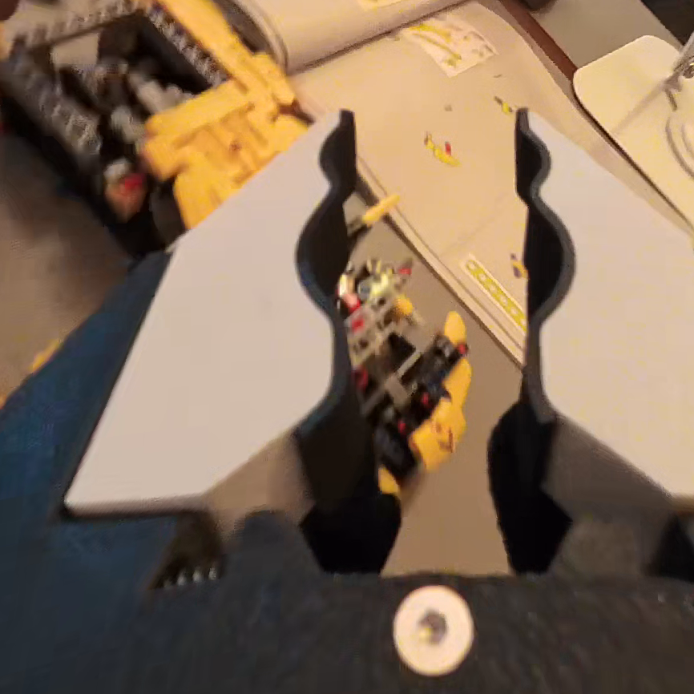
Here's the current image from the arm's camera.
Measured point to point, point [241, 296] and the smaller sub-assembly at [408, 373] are 203mm apart.
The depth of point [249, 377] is 80mm.
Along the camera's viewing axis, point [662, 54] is 488mm out.
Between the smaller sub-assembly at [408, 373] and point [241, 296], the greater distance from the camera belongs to the smaller sub-assembly at [408, 373].
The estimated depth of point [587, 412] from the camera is 71mm.
